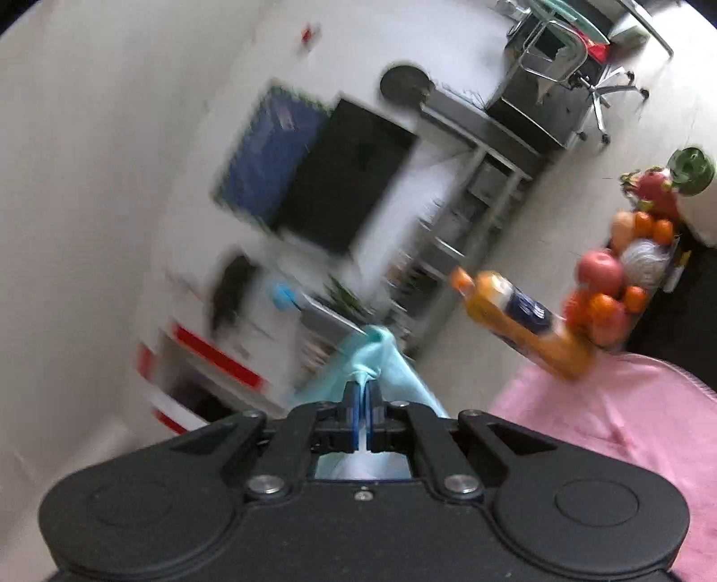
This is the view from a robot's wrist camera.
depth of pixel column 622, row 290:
0.4 meters
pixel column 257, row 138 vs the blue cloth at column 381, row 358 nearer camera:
the blue cloth at column 381, row 358
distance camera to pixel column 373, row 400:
0.1 meters
